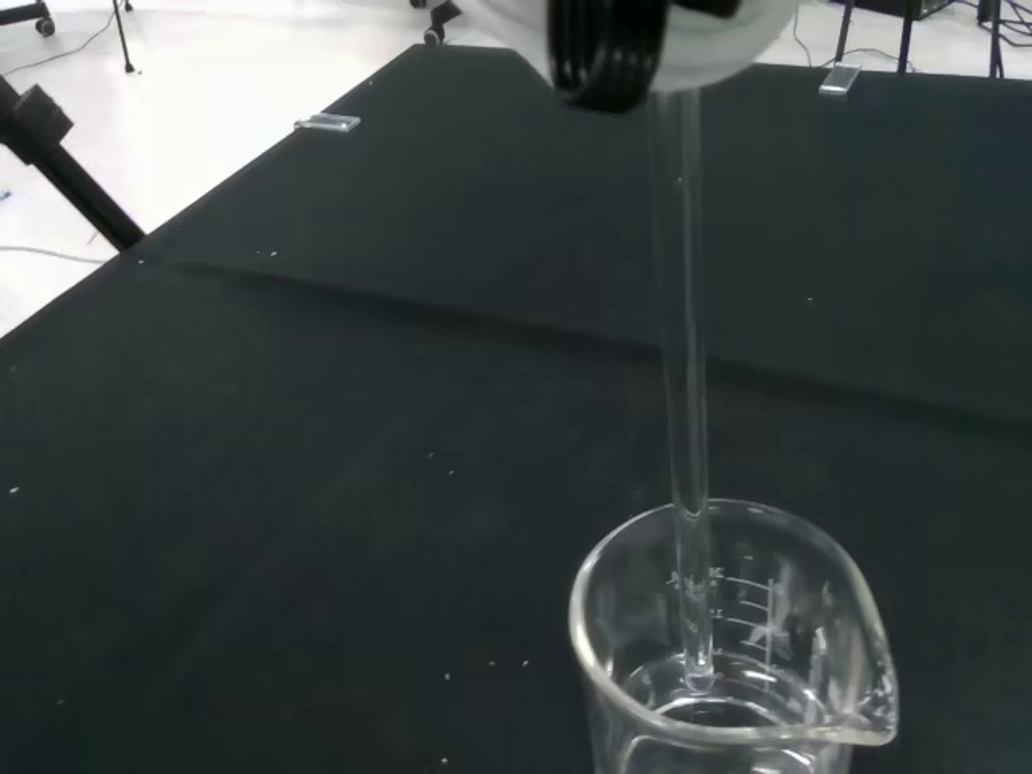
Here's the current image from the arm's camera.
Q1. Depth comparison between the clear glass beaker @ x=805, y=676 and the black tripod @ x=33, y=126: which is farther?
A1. The black tripod

